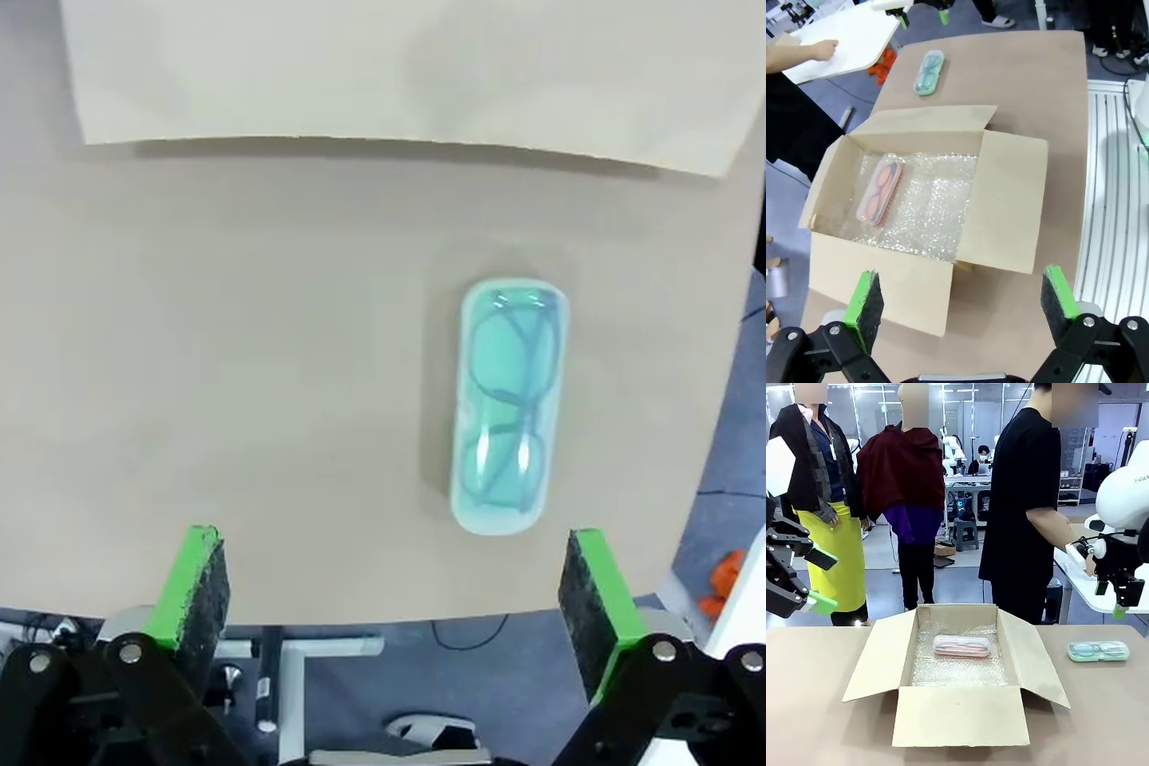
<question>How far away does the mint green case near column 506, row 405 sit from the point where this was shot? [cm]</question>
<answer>~33.4 centimetres.</answer>
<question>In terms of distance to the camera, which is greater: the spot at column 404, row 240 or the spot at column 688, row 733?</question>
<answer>The spot at column 404, row 240.</answer>
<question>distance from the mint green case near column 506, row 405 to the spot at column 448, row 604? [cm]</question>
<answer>~17.7 centimetres.</answer>
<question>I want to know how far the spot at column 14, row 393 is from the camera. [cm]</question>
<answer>~33.2 centimetres.</answer>
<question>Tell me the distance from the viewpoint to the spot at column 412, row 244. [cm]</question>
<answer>~32.3 centimetres.</answer>
